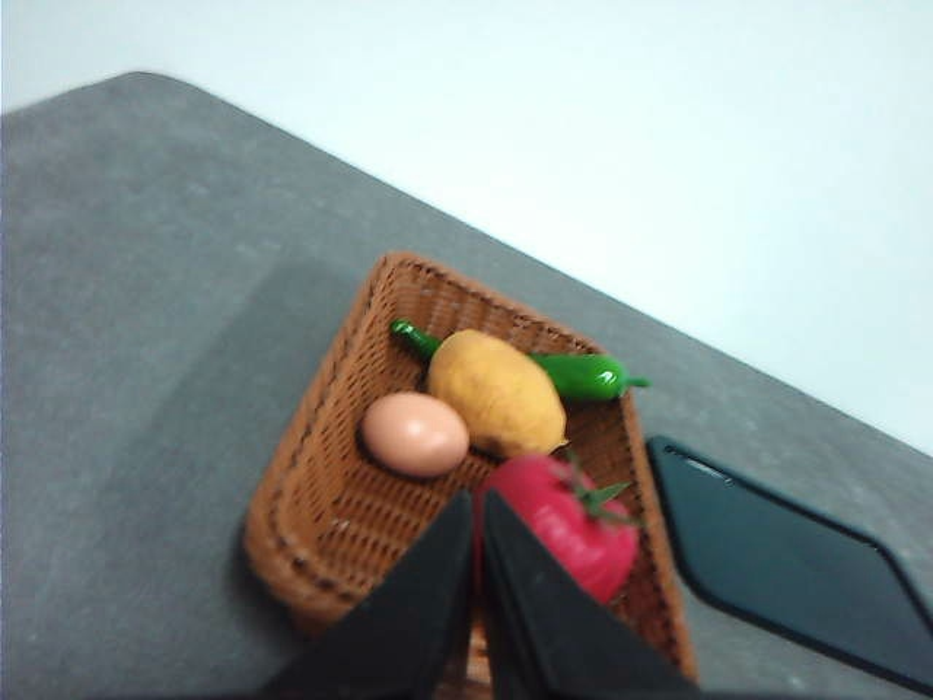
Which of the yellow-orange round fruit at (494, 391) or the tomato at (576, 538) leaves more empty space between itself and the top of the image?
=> the tomato
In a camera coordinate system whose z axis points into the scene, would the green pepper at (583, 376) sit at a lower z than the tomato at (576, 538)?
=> no
